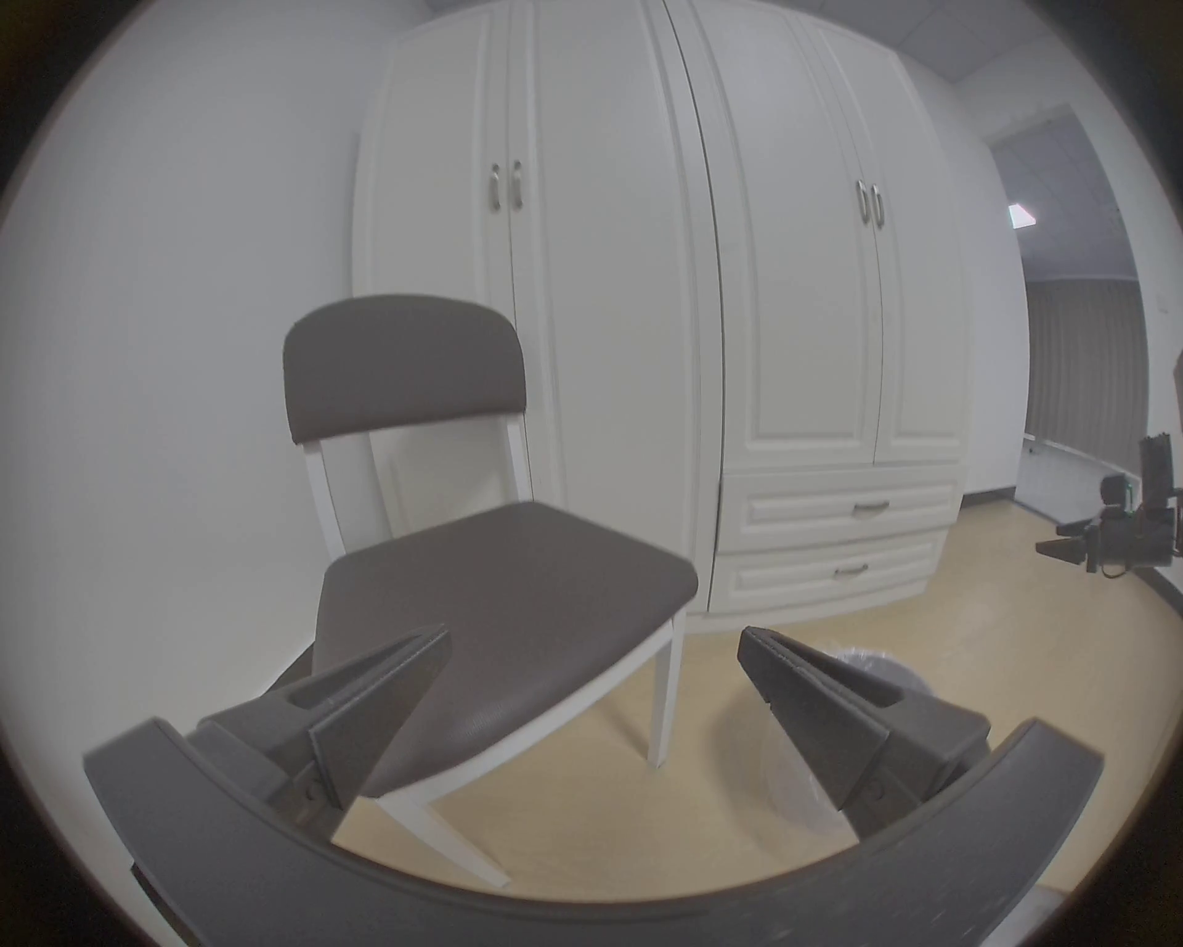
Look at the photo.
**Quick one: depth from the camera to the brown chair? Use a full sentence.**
The brown chair has a depth from the camera of 28.1 cm.

